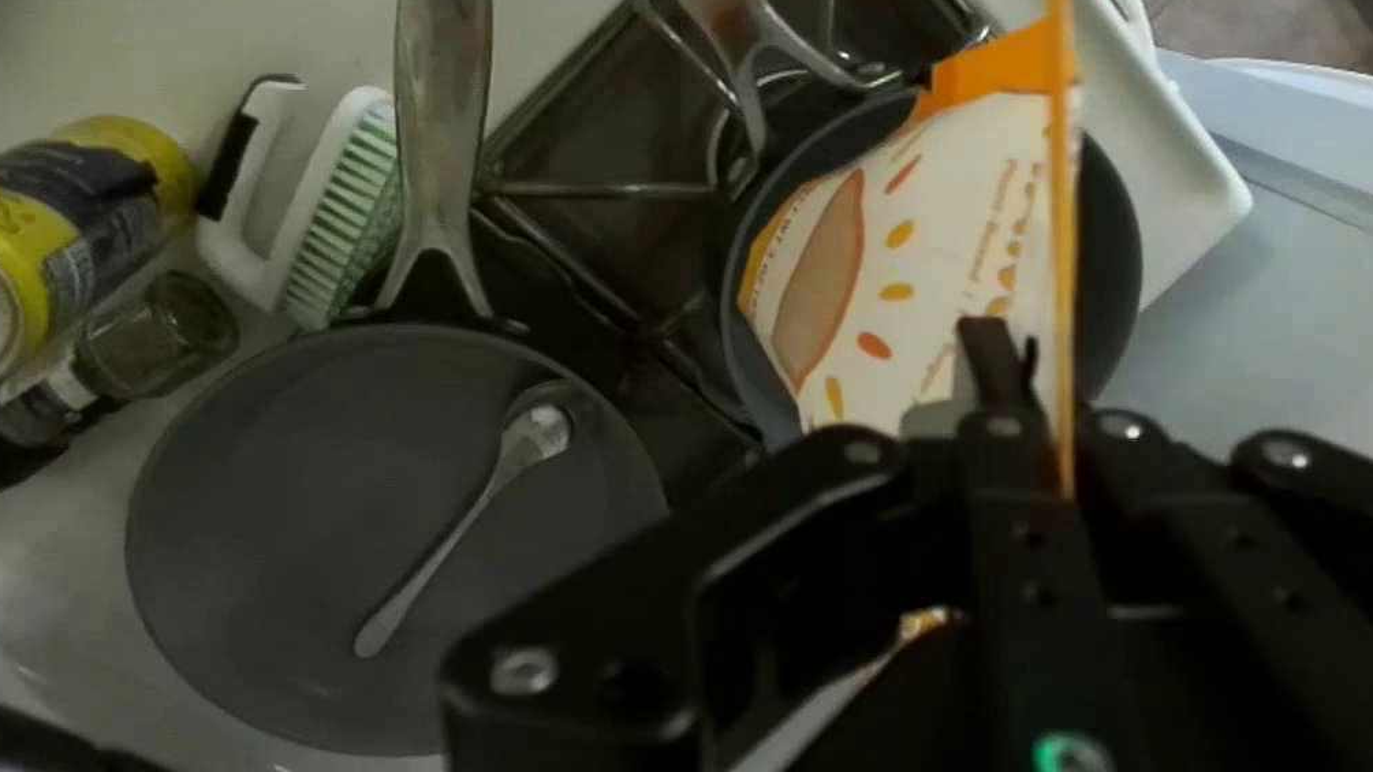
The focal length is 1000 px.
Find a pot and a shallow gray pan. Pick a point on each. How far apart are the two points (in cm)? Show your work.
Pot: pixel (1108, 241), depth ≈ 38.1 cm
Shallow gray pan: pixel (293, 473), depth ≈ 41.9 cm
Offset in the image plane ≈ 34.3 cm
Depth offset = 41.9 - 38.1 = 3.8 cm
Distance = sqrt(offset in the image plane^2 + depth offset^2) = sqrt(34.3^2 + 3.8^2) = 34.5 cm
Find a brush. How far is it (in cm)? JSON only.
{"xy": [339, 212], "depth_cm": 39.5}
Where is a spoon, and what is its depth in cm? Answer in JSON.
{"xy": [465, 526], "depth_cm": 43.8}
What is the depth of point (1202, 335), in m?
0.53
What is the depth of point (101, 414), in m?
0.41
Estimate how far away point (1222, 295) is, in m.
0.54
